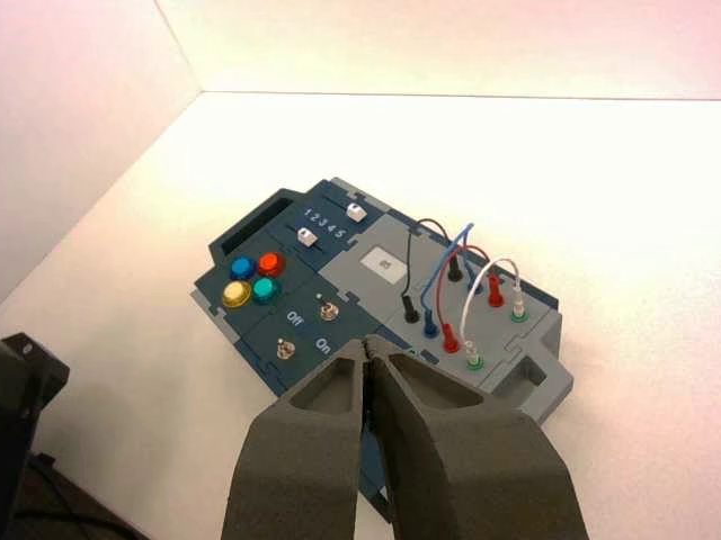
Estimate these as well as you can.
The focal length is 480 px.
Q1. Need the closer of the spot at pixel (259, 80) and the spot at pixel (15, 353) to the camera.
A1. the spot at pixel (15, 353)

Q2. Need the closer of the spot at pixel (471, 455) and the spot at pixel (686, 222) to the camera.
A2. the spot at pixel (471, 455)

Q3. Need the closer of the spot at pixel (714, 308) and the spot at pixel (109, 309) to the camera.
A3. the spot at pixel (714, 308)

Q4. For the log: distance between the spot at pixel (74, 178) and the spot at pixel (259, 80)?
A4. 37.0 centimeters

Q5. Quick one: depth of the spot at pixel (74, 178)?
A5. 79.2 centimeters

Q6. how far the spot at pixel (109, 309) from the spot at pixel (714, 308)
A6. 70.0 centimeters

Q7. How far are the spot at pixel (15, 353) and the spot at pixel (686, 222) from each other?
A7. 68.1 centimeters

